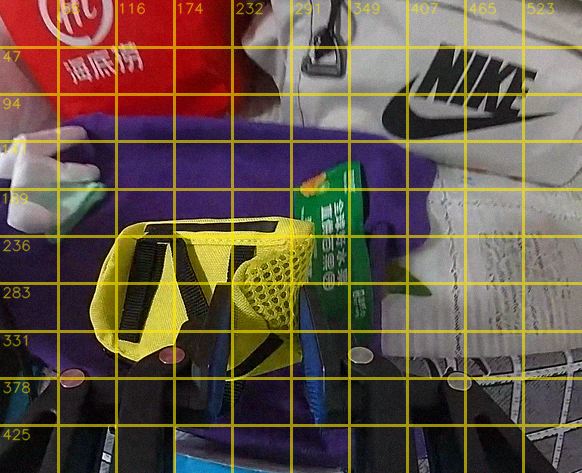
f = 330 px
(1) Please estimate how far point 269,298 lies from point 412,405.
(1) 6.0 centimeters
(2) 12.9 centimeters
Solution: (1) 6.0 centimeters
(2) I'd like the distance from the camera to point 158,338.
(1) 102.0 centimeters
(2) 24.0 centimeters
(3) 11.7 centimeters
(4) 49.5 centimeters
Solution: (3) 11.7 centimeters
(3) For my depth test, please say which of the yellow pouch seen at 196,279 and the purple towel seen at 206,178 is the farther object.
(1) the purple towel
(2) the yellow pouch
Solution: (1) the purple towel
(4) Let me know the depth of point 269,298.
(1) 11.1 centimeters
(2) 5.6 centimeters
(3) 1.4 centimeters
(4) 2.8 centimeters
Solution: (1) 11.1 centimeters
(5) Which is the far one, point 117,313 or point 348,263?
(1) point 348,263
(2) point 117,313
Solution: (1) point 348,263
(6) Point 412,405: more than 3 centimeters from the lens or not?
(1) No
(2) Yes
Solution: (2) Yes
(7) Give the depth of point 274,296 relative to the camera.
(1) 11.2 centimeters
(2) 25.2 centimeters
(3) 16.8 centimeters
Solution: (1) 11.2 centimeters
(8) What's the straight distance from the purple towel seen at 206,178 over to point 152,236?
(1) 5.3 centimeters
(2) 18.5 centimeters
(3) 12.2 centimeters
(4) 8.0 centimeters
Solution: (3) 12.2 centimeters
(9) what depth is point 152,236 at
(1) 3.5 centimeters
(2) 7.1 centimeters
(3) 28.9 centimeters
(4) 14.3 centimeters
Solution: (4) 14.3 centimeters
